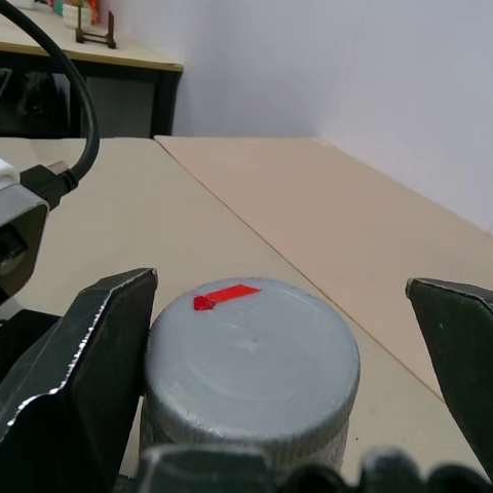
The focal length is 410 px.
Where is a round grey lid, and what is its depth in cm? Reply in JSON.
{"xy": [258, 369], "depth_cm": 7.7}
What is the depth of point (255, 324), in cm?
8.7
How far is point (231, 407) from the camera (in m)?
0.070
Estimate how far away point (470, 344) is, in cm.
7.7
